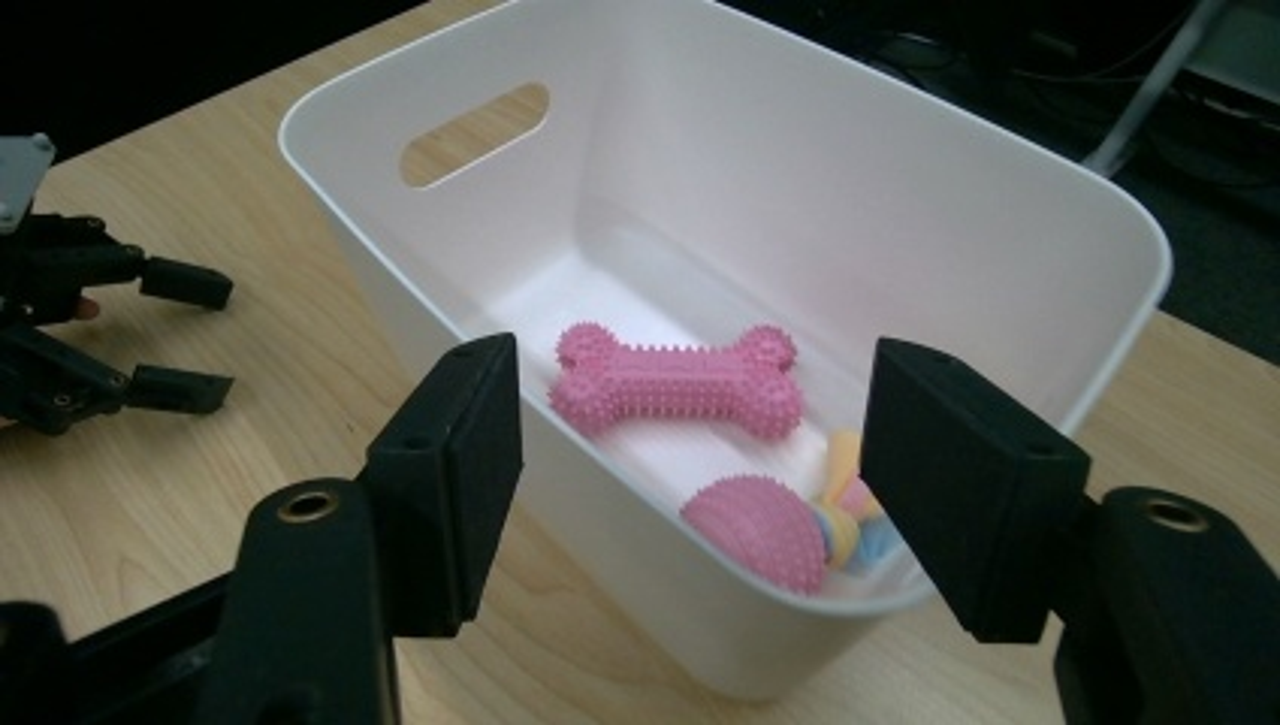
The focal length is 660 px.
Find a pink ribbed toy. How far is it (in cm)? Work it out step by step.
Position in the image: (623, 382)
Endpoints: (560, 378), (792, 382)
Apparent size = √((792 − 560)² + (382 − 378)²) = 232 px
True size ≈ 10.6 cm
Depth = focal length × true size ÷ apparent size = 660 × 10.6 ÷ 232 = 30.2 cm
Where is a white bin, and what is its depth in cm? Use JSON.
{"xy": [735, 188], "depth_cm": 32.7}
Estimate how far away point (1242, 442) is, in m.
0.321
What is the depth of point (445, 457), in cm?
6.8
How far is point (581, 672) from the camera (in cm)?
25.9
